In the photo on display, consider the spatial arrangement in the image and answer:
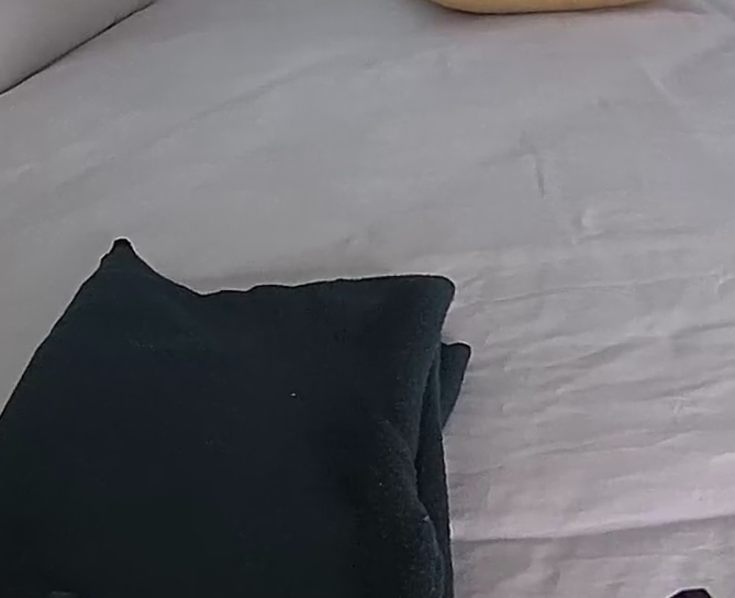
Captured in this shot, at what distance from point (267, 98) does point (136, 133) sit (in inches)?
6.19

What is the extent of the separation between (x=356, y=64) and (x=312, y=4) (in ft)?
1.45

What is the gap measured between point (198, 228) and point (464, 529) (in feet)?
1.13

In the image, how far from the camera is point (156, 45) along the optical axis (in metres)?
1.10

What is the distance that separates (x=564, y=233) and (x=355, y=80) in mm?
395

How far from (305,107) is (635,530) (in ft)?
1.85

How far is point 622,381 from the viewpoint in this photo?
0.33 metres

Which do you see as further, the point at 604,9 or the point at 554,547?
the point at 604,9

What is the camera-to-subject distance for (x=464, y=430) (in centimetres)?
31.7

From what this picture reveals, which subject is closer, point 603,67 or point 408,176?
point 408,176

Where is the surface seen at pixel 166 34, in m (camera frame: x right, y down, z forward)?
(-0.372, -0.506, 1.169)

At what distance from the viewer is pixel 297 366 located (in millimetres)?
303

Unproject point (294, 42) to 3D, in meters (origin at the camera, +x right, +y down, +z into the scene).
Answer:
(-0.106, -0.383, 0.952)

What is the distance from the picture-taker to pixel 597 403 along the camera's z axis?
0.32 metres

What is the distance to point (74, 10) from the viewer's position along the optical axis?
4.057 ft

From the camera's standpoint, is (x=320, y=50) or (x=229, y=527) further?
(x=320, y=50)

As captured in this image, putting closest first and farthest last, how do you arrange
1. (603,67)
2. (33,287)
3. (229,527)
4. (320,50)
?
(229,527)
(33,287)
(603,67)
(320,50)

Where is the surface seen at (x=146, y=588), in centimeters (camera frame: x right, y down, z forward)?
(-8.2, 10.4, 22.3)

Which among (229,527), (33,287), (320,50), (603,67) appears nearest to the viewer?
(229,527)

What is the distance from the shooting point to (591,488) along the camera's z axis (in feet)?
0.91

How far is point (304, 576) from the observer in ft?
0.72

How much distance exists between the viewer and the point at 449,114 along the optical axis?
0.63 meters

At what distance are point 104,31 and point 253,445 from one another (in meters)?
1.43
